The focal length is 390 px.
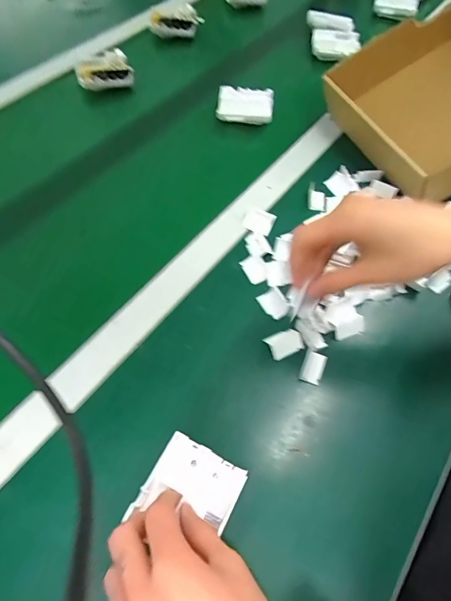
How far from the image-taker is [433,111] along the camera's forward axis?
52.3 centimetres

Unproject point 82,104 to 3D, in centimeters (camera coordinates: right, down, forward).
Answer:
(-23.4, -32.2, 63.2)

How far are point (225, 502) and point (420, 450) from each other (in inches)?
8.25

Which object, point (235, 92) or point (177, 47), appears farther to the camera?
point (177, 47)

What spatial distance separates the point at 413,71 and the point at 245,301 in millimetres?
399

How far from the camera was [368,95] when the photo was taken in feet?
1.735

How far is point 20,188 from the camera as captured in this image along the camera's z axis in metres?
0.660

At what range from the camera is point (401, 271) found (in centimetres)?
28.9

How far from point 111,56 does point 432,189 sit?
0.518 metres

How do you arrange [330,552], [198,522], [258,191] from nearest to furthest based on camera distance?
[198,522]
[330,552]
[258,191]

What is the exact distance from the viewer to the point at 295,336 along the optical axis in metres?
0.398

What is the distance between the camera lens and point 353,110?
50.6 cm

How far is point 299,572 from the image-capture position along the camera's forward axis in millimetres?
358

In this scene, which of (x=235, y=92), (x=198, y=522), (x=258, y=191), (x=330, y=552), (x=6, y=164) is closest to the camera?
(x=198, y=522)

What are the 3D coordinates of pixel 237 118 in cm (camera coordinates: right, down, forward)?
(1.8, -26.4, 55.7)

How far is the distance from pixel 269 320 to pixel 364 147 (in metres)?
0.308

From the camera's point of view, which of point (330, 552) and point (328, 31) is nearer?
point (330, 552)

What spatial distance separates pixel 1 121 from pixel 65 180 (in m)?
0.143

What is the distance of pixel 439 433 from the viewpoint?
384 millimetres

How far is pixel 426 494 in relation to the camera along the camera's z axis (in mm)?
375

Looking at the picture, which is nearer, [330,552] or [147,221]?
[330,552]

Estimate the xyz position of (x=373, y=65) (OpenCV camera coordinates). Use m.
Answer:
(0.216, -0.343, 0.561)
